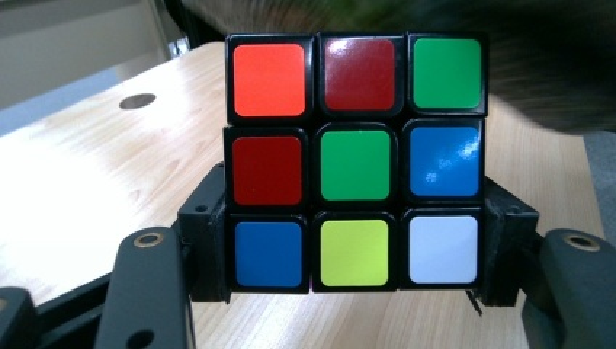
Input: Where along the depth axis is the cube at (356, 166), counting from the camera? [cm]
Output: roughly 7.6 centimeters
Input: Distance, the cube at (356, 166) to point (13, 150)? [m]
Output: roughly 0.441 meters
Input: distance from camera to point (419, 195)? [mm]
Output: roughly 77 millimeters
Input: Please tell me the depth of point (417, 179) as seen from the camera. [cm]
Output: roughly 7.6 centimeters
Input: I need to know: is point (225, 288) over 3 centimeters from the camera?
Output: yes
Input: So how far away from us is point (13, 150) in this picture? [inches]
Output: roughly 13.9 inches
